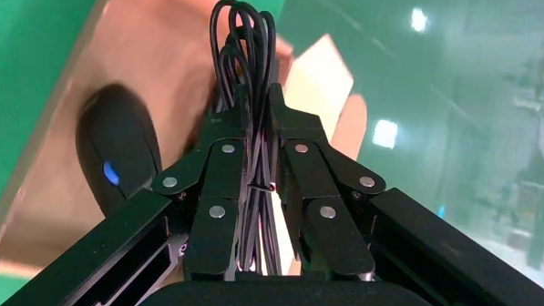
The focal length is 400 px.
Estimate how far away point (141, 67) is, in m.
0.34
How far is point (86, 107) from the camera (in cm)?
30.7
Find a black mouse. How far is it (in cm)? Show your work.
Location: (118, 149)
Endpoints: (80, 163), (153, 129)
Apparent size = sqrt((153 - 80)^2 + (163 - 129)^2) = 81 px
True size: about 5.8 cm
Distance from the camera = focal length * true size / apparent size = 400 * 5.8 / 81 = 28.6 cm
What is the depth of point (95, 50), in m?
0.31
